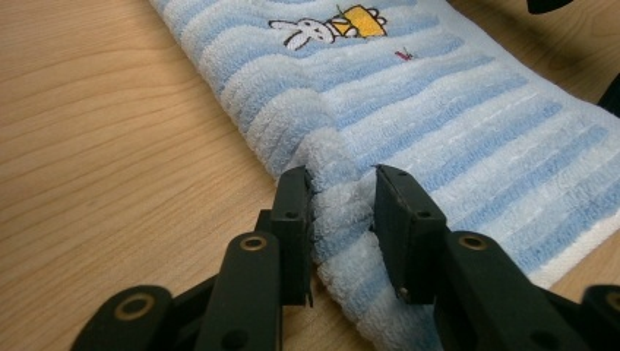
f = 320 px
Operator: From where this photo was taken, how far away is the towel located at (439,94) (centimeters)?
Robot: The depth is 13.1cm.
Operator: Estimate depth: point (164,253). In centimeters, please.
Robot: Its depth is about 10.2cm.
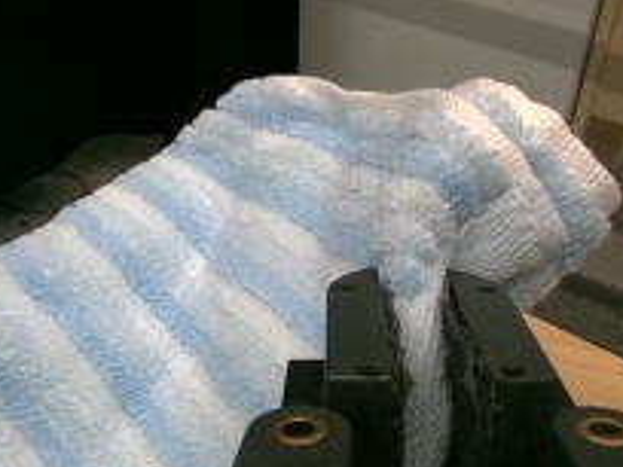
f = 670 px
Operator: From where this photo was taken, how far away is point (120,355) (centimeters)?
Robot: The depth is 13.1cm.
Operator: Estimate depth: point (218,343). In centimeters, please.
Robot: Its depth is about 13.3cm.
